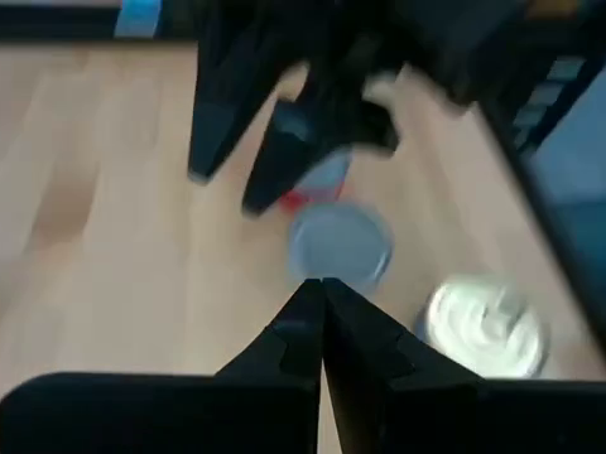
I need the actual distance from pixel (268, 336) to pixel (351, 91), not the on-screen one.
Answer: 17.0 cm
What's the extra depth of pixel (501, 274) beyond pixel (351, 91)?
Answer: 15.3 cm
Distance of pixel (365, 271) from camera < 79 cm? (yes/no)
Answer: yes
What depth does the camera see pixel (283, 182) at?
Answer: 21.4 cm
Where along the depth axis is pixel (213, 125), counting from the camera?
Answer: 16.7 cm
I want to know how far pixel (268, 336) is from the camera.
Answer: 7.4 cm
